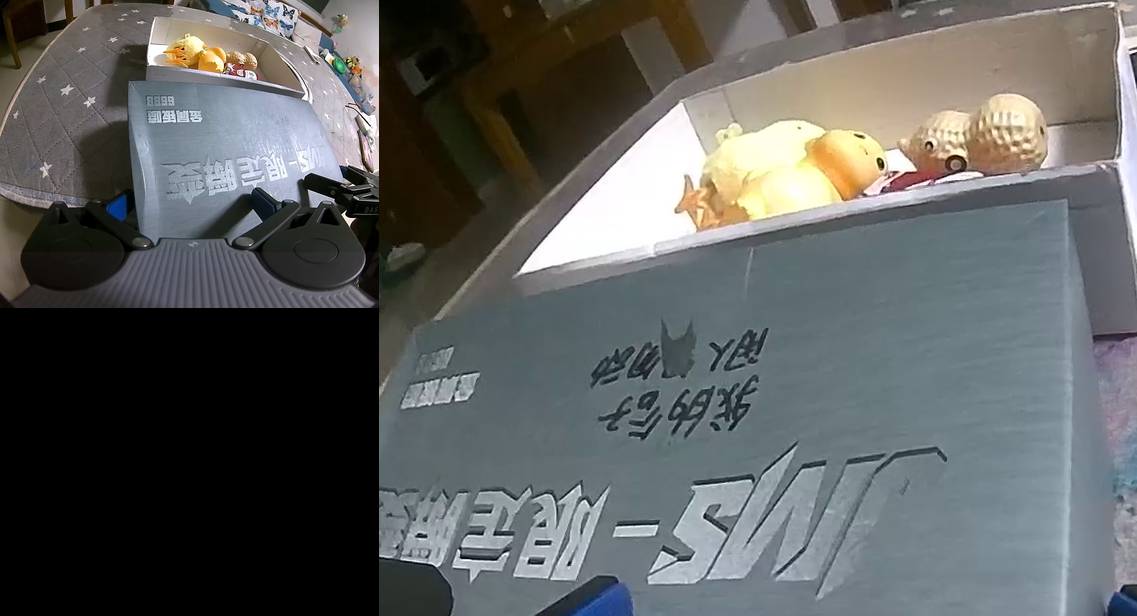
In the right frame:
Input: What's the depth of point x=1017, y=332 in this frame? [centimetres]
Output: Its depth is about 14.2 cm.
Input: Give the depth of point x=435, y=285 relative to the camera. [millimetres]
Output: Estimated at 3284 mm.
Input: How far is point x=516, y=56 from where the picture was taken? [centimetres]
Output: 184.3 cm.
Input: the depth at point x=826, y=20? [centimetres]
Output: 231.7 cm.
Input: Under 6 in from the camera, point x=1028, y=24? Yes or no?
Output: no
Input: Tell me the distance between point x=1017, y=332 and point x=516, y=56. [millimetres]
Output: That's roughly 1975 mm.
